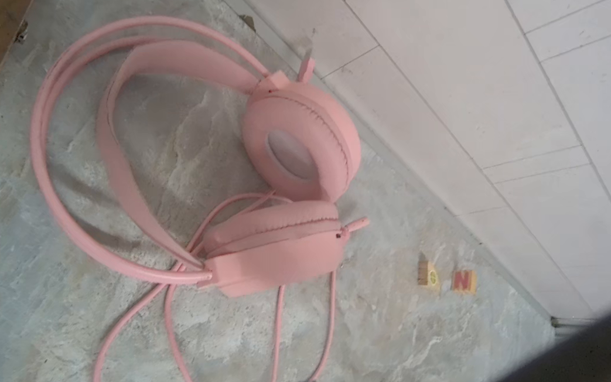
Operator: Tell me how far into the scene the pink headphones @ (295,149) sits, measured from the camera. A rough figure will do.
Robot: 32 cm
Operator: Depth to the spot at (48,225), please. A rough figure will do.
Robot: 25 cm
Operator: Find the distance between the spot at (58,62) and the camera. A rough figure will do.
Robot: 24 cm
